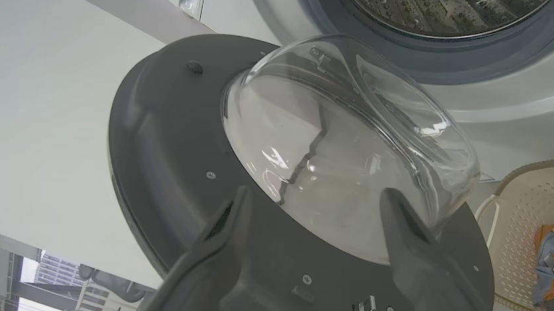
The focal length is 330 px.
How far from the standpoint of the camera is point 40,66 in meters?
1.327

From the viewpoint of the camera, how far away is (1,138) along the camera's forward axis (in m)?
1.406

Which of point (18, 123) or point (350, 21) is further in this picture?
point (18, 123)

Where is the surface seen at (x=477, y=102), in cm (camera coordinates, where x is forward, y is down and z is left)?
(46.4, -7.9, -30.4)

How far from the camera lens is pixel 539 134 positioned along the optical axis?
44.8 cm

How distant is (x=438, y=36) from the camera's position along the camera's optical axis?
0.478m

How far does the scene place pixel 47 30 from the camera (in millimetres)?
1293

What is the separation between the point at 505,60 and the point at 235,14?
380 mm

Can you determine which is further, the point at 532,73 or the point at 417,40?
the point at 417,40

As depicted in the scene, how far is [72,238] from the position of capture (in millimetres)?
1626

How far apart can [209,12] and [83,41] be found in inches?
42.07

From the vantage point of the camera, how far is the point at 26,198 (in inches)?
60.05

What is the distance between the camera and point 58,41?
131.3 cm

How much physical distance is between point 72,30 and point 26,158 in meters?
0.585

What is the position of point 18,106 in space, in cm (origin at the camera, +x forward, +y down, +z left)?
(136.7, -19.8, 104.1)

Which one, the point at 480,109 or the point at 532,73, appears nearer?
the point at 532,73

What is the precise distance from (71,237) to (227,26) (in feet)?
5.026

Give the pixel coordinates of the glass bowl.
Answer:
(346, 137)
